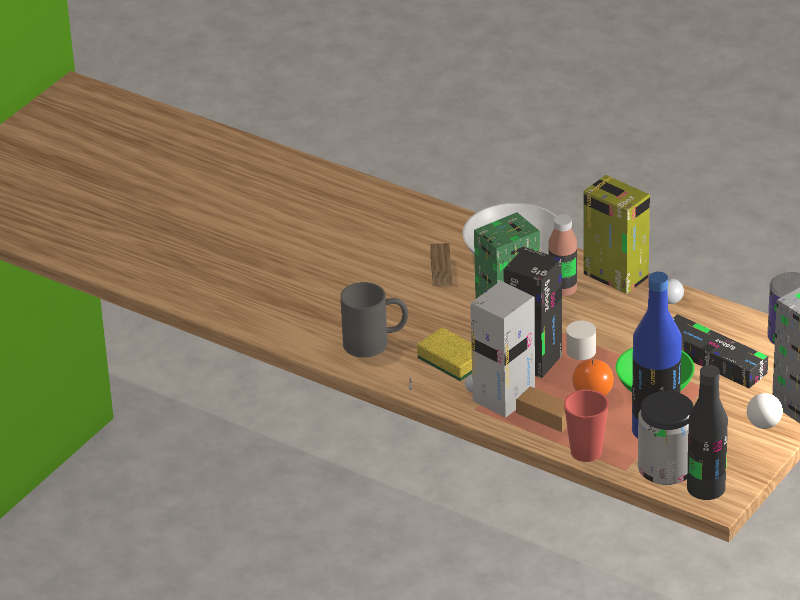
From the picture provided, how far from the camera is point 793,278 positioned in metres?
5.256

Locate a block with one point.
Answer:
[441,264]

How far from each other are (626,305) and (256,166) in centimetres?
77.6

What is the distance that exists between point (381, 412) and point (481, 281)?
3.991 ft

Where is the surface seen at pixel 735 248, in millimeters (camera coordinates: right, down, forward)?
(725, -111, 6950)

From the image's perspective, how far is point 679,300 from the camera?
17.657ft

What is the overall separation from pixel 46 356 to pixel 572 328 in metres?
1.392

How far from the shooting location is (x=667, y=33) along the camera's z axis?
765.3 centimetres

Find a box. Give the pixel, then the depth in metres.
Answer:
(502,347), 5.083 metres

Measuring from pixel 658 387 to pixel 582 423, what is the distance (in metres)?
0.133

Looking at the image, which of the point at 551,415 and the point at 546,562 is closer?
the point at 551,415

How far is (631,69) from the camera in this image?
7532 millimetres

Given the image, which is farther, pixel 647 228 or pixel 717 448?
pixel 647 228

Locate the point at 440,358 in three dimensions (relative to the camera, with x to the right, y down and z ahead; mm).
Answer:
(66, 96, 5253)

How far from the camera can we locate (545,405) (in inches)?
202.35

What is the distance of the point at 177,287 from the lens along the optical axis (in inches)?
215.67

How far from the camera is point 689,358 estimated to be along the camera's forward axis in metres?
5.206

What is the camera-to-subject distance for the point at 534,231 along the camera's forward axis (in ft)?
17.418

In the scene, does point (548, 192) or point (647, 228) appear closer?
point (647, 228)
